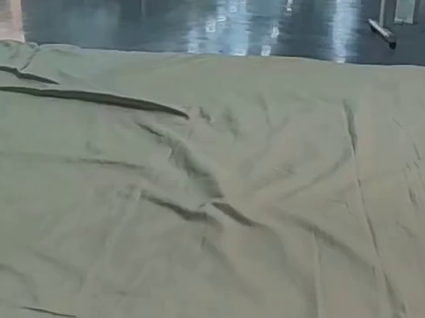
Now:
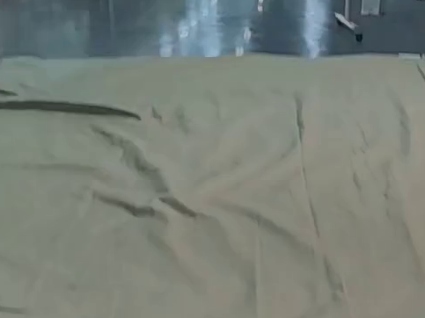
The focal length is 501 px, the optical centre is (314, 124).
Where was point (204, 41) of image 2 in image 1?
[231, 38]
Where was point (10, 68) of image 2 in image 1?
[49, 56]
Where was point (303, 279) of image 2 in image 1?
[363, 297]
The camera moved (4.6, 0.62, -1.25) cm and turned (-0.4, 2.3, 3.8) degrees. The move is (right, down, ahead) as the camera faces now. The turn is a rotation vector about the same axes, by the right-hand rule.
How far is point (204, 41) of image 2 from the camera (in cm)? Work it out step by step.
Same point in image 1: (231, 38)
Lens distortion: small
With the camera's turn undone = (231, 38) rotated by (0.4, -2.3, -3.8) degrees = (204, 40)
Parallax in y = 40 − 41 = -1 px, too small to triangulate
Depth by eye ≈ 315.8 cm
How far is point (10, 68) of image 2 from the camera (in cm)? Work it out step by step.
Same point in image 1: (49, 56)
Lens distortion: too large to triangulate
Depth by eye ≈ 93.6 cm
